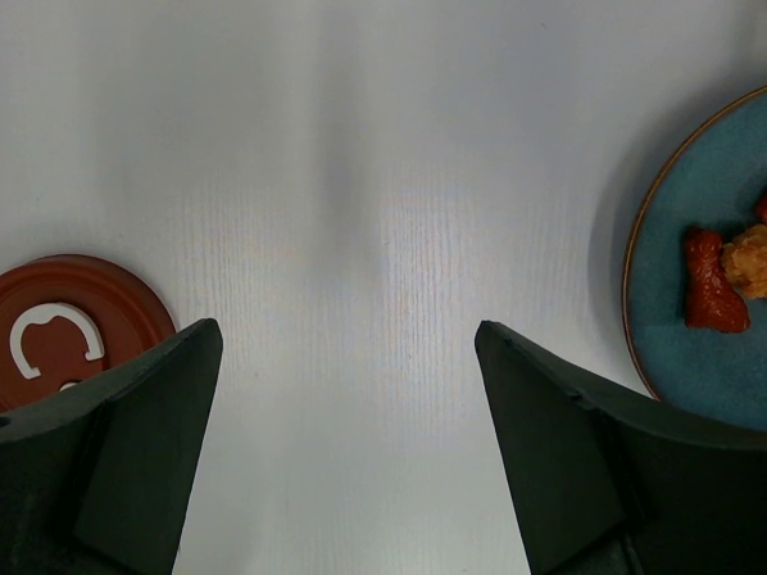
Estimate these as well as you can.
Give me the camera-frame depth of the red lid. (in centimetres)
26.7
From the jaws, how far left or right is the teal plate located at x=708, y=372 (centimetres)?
right: 21.0
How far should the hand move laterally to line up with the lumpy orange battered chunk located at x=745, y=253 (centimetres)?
right: 20.8
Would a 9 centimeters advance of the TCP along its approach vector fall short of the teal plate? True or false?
False
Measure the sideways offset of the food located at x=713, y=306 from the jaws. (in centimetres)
right: 19.8
